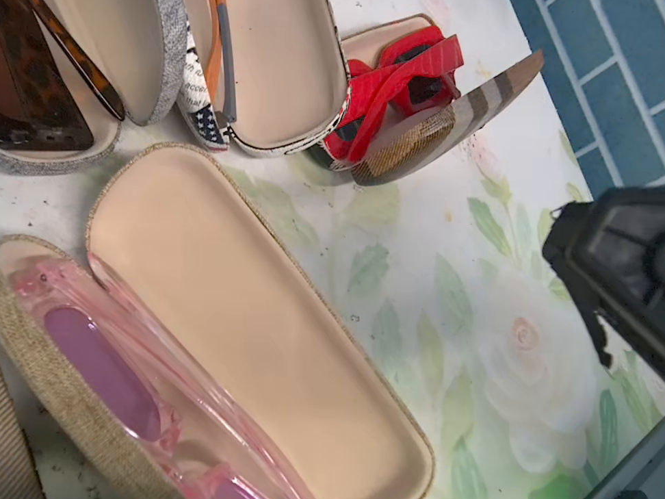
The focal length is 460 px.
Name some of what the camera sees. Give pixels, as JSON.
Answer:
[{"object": "tan glasses case", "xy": [254, 355]}]

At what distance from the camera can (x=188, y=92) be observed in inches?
6.81

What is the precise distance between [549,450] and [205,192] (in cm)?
28.0

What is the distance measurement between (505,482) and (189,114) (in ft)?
0.86

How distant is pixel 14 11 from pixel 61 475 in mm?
152

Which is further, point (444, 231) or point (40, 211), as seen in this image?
point (444, 231)

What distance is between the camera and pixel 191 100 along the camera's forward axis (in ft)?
0.58

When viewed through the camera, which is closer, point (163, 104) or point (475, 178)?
point (163, 104)

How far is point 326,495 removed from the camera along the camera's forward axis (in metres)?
0.19

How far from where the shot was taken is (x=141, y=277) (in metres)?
0.17

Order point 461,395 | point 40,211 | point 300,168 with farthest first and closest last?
point 461,395 > point 300,168 > point 40,211

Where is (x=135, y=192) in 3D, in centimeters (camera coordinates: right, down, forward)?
(-7.9, -2.1, 17.6)

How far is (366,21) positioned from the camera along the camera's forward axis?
35.7 centimetres

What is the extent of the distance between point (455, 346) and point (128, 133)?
0.714 ft

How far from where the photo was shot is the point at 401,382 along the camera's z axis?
0.837 feet

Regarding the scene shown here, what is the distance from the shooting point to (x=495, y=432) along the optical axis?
0.962 ft

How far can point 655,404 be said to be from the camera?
1.482ft

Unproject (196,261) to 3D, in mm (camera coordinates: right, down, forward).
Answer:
(-57, 5, 184)
